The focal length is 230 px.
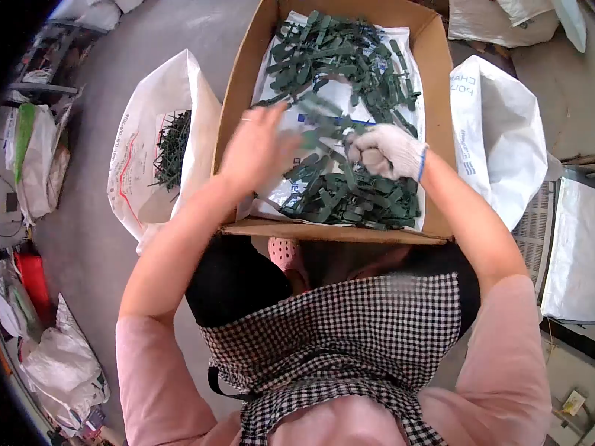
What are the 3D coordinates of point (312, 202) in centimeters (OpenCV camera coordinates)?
(3.5, -5.0, 55.2)

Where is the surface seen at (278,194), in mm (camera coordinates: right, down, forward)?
(-48, -72, 567)

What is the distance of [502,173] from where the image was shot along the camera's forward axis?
0.357 meters

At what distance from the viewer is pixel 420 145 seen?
277 millimetres

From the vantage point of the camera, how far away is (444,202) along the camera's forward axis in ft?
0.866

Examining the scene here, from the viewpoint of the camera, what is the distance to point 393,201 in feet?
1.637

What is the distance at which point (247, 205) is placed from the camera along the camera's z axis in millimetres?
514

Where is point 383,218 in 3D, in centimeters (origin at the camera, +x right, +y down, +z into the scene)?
(19.7, -1.1, 50.2)

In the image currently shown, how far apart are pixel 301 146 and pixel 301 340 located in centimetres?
44.8

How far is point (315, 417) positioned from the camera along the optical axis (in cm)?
18.3

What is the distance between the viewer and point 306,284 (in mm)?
712

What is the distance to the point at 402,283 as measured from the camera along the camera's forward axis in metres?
0.360

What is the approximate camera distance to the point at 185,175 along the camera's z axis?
1.311 ft

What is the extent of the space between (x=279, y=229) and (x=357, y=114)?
407mm

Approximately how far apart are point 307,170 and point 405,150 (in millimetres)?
303
